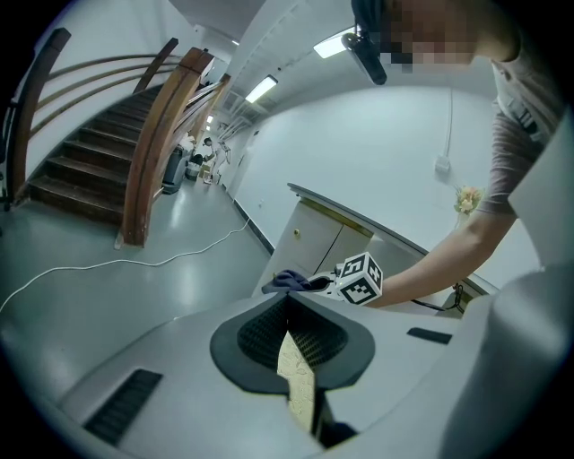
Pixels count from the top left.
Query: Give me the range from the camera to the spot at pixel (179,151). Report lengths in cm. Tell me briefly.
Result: From where the picture was taken, the spot at pixel (179,151) is about 139.9cm away.
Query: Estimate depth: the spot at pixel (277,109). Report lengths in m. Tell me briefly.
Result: The camera sees the spot at pixel (277,109) at a depth of 2.436m.
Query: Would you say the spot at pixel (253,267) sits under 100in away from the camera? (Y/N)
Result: Y
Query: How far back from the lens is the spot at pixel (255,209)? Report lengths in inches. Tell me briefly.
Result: The camera is separated from the spot at pixel (255,209) by 80.7in.
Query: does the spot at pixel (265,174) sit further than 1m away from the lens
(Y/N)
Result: Y
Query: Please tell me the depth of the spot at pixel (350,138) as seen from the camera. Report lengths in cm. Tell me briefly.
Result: The estimated depth of the spot at pixel (350,138) from the camera is 104.8cm.
